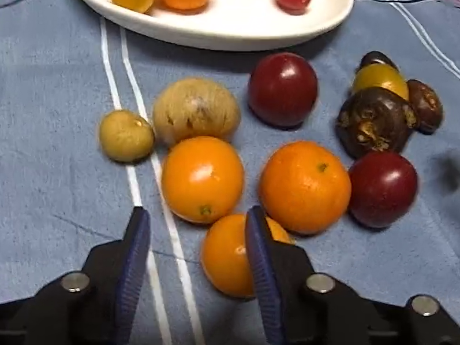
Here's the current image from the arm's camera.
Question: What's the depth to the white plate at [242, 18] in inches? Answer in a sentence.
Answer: In this image, the depth of the white plate at [242, 18] is roughly 10.6 in.

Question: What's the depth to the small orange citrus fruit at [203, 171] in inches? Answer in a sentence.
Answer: In this image, the depth of the small orange citrus fruit at [203, 171] is roughly 5.7 in.

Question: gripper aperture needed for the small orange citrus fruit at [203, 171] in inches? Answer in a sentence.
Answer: Side to side, the width of the small orange citrus fruit at [203, 171] is about 1.4 in.

